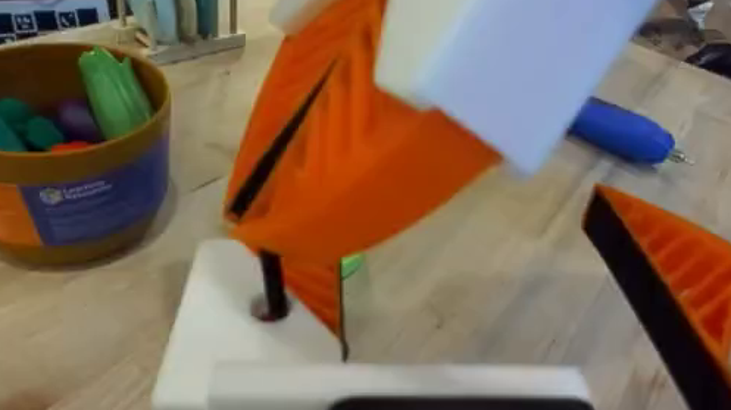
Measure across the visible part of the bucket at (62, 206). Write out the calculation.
Real size ≈ 15.4 cm
Edges: (43, 44), (43, 265)
Size in the image = 265 − 44 = 221 px
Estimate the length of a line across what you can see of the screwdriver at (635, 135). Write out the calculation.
Real size ≈ 4.6 cm
Edges: (624, 160), (644, 117)
Size in the image = √((644 − 624)² + (160 − 117)²) = 47 px
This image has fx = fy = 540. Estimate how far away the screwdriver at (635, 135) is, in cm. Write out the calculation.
Distance = focal length × real size / size in the image = 540 × 4.6 / 47 = 52.9 cm
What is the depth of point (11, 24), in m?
1.363
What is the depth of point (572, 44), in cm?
9.8
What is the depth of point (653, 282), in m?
0.108
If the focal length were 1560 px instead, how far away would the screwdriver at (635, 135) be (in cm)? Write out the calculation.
Distance = focal length × real size / size in the image = 1560 × 4.6 / 47 = 152.7 cm
